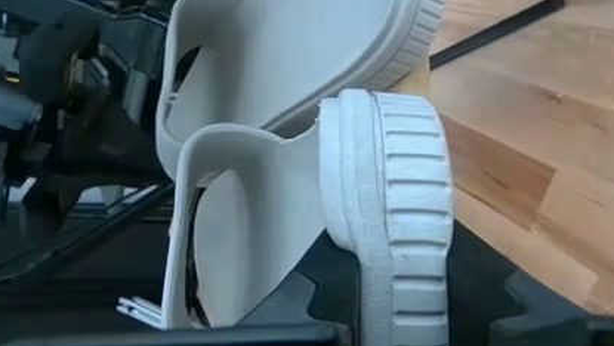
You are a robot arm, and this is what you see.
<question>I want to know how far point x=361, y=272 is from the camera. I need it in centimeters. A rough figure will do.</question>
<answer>8 centimeters</answer>
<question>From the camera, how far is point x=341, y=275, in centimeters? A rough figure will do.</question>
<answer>7 centimeters</answer>
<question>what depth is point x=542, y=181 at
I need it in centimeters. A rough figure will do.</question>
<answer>29 centimeters</answer>
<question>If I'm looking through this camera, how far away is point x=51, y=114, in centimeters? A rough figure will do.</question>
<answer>34 centimeters</answer>
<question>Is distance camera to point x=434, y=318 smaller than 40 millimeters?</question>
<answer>nope</answer>
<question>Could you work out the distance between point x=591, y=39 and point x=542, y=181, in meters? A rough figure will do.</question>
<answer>0.09 meters</answer>
